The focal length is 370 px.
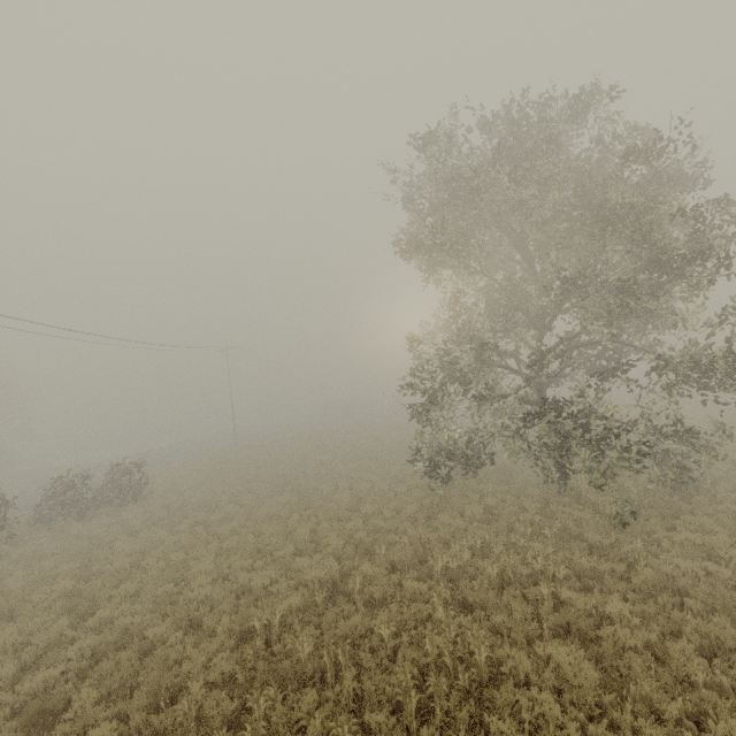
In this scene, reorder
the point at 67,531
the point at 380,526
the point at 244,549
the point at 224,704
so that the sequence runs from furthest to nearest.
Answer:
the point at 67,531, the point at 380,526, the point at 244,549, the point at 224,704

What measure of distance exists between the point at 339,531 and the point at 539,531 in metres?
6.80

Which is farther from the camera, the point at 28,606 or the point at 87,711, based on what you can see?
the point at 28,606

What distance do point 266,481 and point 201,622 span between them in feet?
47.5

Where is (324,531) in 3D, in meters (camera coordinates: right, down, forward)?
(-1.53, 5.81, 13.05)

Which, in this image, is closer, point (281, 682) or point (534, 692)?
point (534, 692)

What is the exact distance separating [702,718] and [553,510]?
7.73 meters

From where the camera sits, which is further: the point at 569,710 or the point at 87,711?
the point at 87,711

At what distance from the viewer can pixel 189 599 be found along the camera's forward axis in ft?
33.3

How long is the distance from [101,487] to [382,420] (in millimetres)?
34312

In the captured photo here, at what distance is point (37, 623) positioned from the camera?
32.9ft

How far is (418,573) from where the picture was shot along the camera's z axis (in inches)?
409

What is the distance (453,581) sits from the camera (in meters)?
9.48

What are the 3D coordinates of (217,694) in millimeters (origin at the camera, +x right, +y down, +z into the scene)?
(-2681, 5824, 6574)

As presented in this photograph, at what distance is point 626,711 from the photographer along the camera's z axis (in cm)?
538

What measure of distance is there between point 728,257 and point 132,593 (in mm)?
18141

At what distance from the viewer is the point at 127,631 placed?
8.71 m

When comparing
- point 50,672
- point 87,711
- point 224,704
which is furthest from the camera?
point 50,672

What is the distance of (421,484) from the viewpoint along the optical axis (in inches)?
698

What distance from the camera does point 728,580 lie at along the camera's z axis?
8.06 metres

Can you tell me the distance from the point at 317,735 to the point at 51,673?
5.98m
